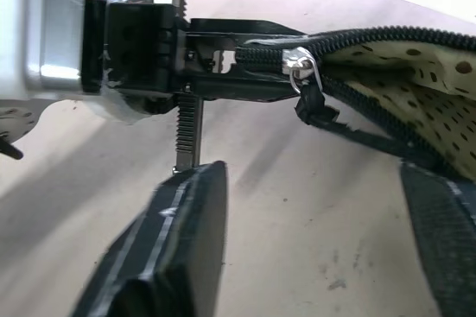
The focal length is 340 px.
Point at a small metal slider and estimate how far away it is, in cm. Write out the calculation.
Position in the image: (298, 61)
Endpoints: (284, 73), (317, 68)
Size in the image = √((317 - 284)² + (73 - 68)²) = 33 px
Real size ≈ 1.1 cm
Depth = focal length × real size / size in the image = 340 × 1.1 / 33 = 11.3 cm
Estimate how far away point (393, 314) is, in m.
0.14
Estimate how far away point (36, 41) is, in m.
0.09
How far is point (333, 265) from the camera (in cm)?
15.4
